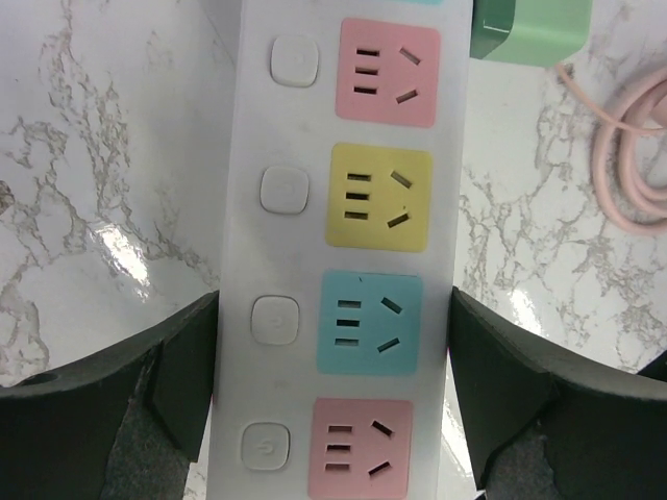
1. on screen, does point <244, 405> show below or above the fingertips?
Point <244, 405> appears below the fingertips in the shot.
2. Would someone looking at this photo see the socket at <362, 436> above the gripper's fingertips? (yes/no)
No.
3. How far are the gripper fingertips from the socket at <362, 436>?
I estimate 4.6cm.
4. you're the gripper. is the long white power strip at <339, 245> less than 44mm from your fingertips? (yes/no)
yes
